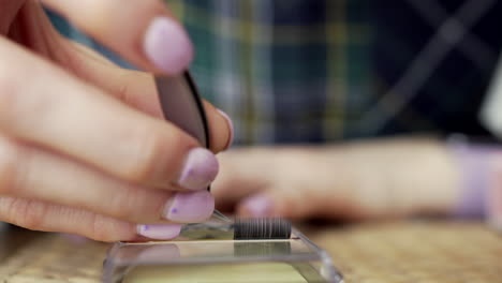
### depth of the tweezers located at (186,112)
Close to 0.25 m.

